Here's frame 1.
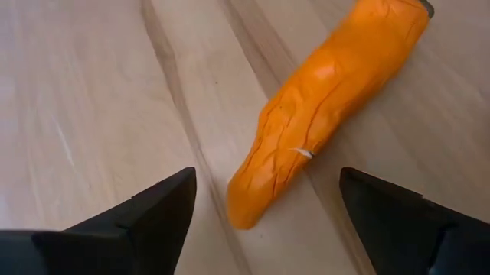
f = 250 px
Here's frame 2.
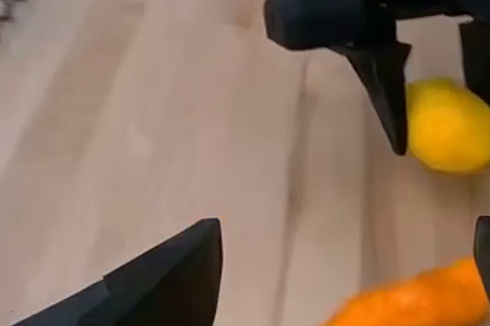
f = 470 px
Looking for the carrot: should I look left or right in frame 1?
right
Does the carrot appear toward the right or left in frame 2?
right
